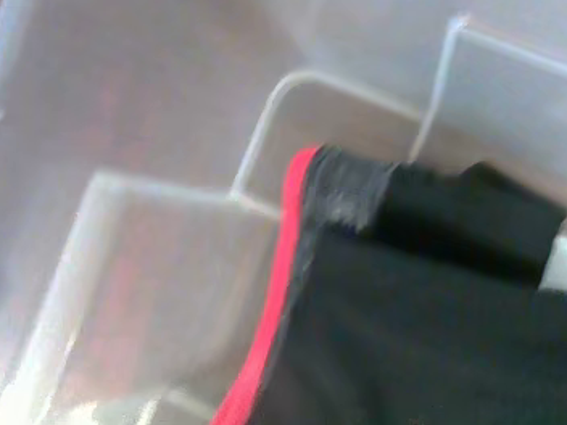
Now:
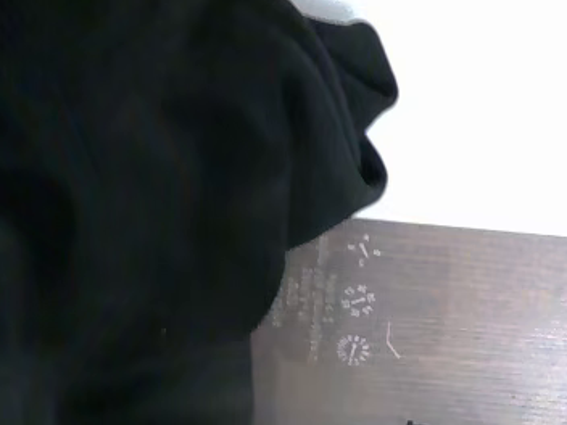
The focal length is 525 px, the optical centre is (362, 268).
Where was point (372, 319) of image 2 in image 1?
out of view
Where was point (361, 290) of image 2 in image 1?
out of view
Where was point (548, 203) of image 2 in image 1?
out of view
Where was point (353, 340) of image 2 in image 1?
out of view
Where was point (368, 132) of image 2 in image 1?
out of view
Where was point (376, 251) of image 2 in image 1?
out of view
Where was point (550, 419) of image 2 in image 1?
out of view
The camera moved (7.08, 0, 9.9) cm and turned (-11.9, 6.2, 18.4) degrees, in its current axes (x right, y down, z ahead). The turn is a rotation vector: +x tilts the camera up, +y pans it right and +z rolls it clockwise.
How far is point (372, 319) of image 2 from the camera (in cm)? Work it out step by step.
Same point in image 1: out of view, so can't triangulate
Estimated depth ≈ 15.7 cm
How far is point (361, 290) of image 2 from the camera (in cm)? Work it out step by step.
Same point in image 1: out of view, so can't triangulate
Estimated depth ≈ 15.5 cm
